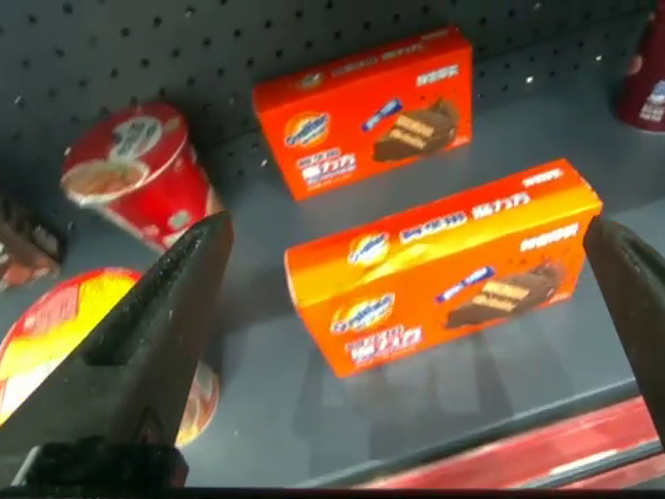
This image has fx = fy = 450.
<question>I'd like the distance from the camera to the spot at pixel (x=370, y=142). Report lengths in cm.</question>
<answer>40.0 cm</answer>
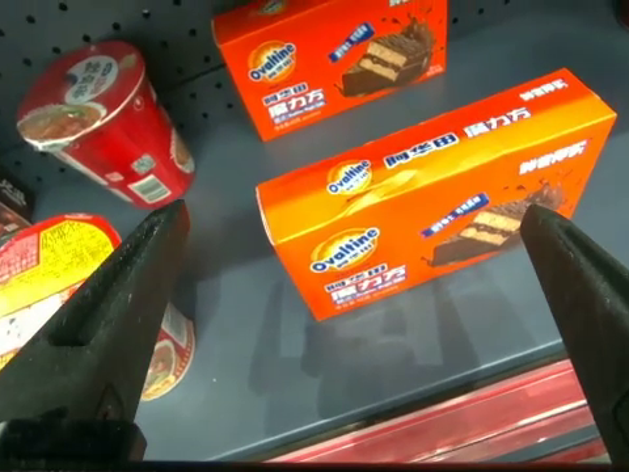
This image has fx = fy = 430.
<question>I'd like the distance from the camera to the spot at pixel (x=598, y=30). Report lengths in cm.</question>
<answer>37.0 cm</answer>
